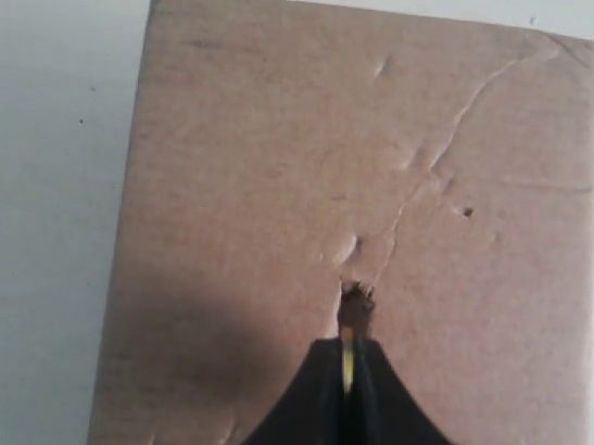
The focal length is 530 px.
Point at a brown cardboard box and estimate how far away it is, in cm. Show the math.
Location: (327, 163)
Edge pixels: (115, 258), (590, 272)
Span in the image = sqrt((590 - 115)^2 + (272 - 258)^2) = 475 px
Real span ≈ 13.1 cm
Distance = focal length * real span / span in the image = 530 * 13.1 / 475 = 14.6 cm
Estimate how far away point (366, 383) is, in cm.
9.4
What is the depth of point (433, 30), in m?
0.157
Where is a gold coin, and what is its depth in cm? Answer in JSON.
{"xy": [348, 369], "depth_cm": 10.1}
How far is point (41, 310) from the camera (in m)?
0.238
